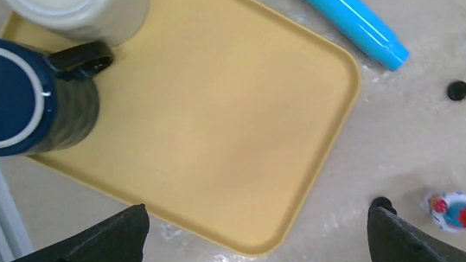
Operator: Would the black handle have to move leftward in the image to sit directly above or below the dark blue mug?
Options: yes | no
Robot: yes
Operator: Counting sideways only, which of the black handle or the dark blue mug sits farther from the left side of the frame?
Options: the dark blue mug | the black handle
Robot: the black handle
